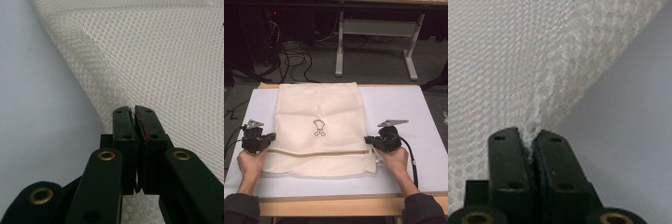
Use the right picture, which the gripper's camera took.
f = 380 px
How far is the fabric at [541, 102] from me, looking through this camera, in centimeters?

Looks like 12.1 centimeters.

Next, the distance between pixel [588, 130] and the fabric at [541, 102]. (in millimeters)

49 millimeters

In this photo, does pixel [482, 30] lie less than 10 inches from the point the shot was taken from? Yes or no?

Yes.

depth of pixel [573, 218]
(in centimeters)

I'd estimate 7.9 centimeters.

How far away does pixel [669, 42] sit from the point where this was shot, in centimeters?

I'd estimate 18.6 centimeters.

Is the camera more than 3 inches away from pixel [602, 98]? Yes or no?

Yes.

